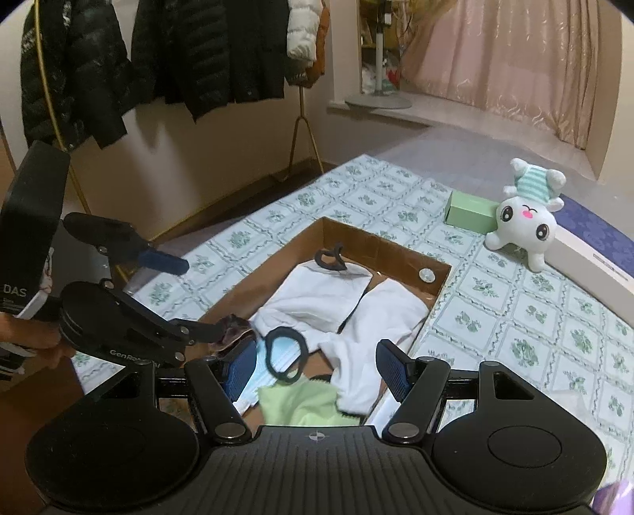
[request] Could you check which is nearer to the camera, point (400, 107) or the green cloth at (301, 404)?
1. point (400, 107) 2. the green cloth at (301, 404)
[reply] 2
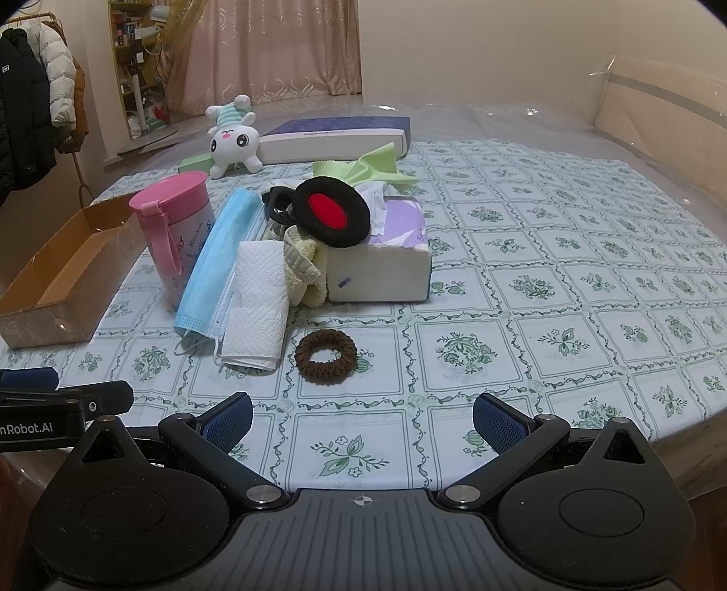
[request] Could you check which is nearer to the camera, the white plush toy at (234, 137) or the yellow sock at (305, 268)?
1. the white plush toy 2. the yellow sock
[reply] 2
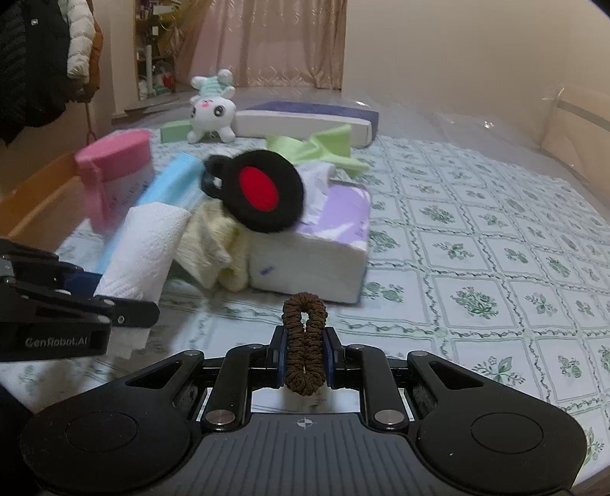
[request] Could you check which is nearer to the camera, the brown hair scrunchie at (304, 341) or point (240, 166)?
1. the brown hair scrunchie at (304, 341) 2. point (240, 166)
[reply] 1
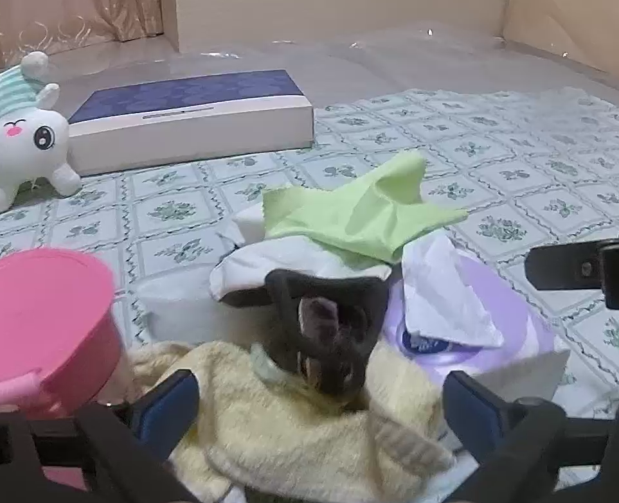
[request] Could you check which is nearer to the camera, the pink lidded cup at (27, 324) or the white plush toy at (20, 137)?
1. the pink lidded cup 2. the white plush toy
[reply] 1
